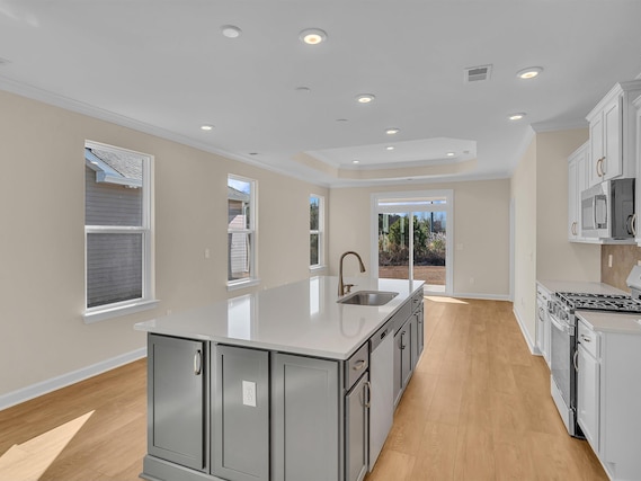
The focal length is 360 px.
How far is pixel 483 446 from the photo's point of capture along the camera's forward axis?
95.1 inches

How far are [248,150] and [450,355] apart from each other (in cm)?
389

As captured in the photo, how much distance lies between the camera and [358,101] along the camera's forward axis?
343 centimetres

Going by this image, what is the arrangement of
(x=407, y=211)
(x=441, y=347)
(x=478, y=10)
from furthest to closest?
(x=407, y=211) > (x=441, y=347) > (x=478, y=10)

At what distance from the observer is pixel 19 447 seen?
2.34m

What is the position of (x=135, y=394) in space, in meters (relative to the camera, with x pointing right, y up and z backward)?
(-1.62, -1.35, -3.14)

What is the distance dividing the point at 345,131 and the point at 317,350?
3.36m

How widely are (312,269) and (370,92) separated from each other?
5.56 metres

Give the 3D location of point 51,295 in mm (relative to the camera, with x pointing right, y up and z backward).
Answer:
(-2410, -494, -3199)

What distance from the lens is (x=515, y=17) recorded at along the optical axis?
6.83 feet

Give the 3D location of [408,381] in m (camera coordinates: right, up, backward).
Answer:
(0.80, -1.29, -3.33)

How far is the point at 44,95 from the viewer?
310 cm

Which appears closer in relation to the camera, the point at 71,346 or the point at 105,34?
the point at 105,34

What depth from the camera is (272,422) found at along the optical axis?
5.85ft

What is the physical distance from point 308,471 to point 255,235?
15.7ft

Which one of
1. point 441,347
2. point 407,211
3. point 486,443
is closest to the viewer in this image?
point 486,443

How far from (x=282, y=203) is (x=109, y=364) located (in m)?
4.12

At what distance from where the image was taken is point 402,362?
9.75 ft

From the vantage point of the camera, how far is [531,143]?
4.56m

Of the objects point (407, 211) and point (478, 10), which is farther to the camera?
point (407, 211)

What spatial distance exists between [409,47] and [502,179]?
6182mm

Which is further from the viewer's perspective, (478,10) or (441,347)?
(441,347)

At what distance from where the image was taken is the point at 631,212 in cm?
240
